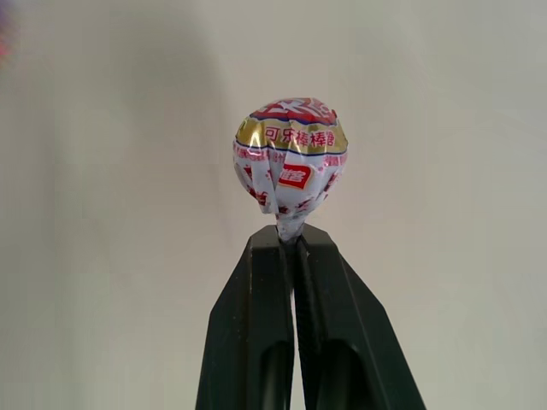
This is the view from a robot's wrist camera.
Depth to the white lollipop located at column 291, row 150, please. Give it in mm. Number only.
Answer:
74
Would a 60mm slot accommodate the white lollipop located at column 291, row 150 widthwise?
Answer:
yes
